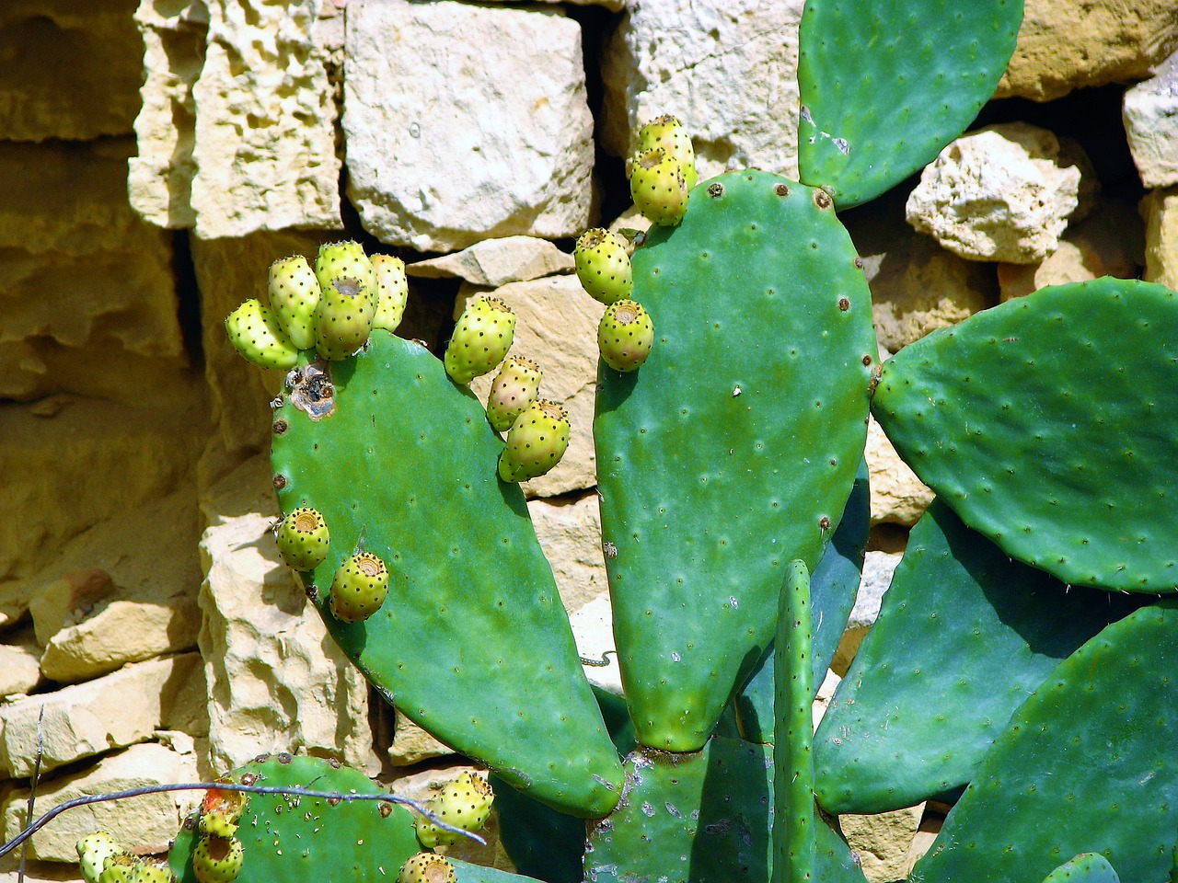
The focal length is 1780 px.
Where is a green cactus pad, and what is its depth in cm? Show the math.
Pixel: (726, 440)
Edges: (664, 745), (782, 180)
Size in pixels = √((782 - 664)² + (745 - 180)²) = 577 px
Actual size ≈ 36.8 cm
Distance from the camera = focal length × actual size / size in pixels = 1780 × 36.8 / 577 = 113.5 cm
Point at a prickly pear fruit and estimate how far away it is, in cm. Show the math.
Pixel: (294, 299)
Edges: (289, 258), (302, 349)
Size in pixels = √((302 - 289)² + (349 - 258)²) = 92 px
Actual size ≈ 5.5 cm
Distance from the camera = focal length × actual size / size in pixels = 1780 × 5.5 / 92 = 106.4 cm
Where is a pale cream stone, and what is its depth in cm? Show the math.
Pixel: (559, 362)
Edges: (539, 280), (577, 490)
Size in pixels = √((577 - 539)² + (490 - 280)²) = 213 px
Actual size ≈ 18.0 cm
Distance from the camera = focal length × actual size / size in pixels = 1780 × 18.0 / 213 = 150.4 cm
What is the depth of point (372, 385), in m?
1.095
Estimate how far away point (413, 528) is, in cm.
110.8
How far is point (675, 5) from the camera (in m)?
1.497
